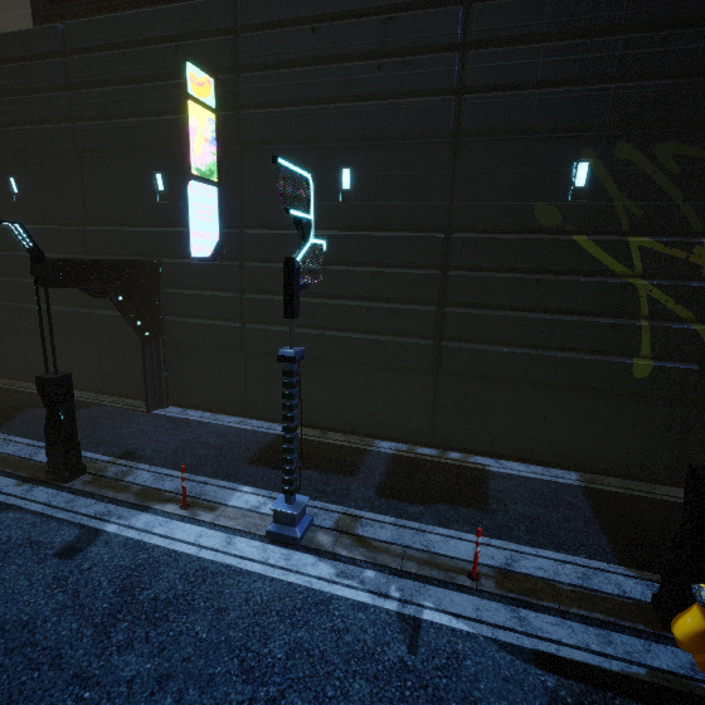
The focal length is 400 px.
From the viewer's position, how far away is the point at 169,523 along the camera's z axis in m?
7.97

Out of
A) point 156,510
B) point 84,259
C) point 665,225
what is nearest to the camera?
point 156,510

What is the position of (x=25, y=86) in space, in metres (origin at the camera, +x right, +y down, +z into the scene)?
(-10.60, -8.65, 12.85)

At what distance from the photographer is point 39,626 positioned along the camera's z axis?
18.7 ft

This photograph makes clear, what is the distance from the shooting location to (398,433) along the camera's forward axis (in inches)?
470

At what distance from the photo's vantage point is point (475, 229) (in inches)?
409

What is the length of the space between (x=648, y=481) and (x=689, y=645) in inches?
257

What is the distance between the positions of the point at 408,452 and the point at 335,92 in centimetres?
972

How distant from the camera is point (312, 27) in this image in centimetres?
1007

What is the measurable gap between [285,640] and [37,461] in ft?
27.3

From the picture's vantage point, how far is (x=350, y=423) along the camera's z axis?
12.3 m

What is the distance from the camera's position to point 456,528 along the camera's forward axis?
8.16 meters

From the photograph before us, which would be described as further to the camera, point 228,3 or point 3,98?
point 3,98

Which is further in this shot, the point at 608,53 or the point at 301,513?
the point at 608,53

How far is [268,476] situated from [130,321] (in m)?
6.55

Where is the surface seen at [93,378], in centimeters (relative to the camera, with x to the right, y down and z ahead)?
(-961, 94, 1490)

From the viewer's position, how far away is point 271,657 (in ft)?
17.7

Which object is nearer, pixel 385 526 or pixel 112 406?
pixel 385 526

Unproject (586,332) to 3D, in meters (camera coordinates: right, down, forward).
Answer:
(5.65, -0.48, 9.79)

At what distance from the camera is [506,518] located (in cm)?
854

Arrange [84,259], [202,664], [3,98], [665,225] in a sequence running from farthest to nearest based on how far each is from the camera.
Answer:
[3,98]
[84,259]
[665,225]
[202,664]

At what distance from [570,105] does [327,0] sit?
6.41 m

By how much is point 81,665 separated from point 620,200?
12809 millimetres
